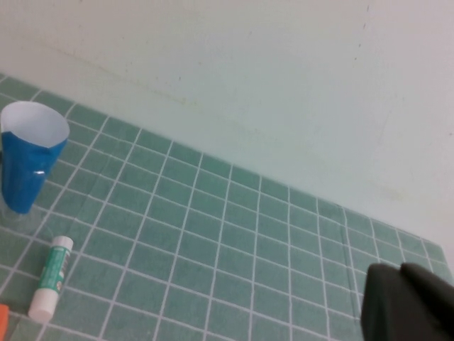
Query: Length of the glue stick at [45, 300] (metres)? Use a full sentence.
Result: The longest side of the glue stick at [45, 300] is approximately 0.085 metres.
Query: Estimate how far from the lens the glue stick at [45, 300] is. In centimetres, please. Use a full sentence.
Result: The glue stick at [45, 300] sits 38.0 centimetres from the camera.
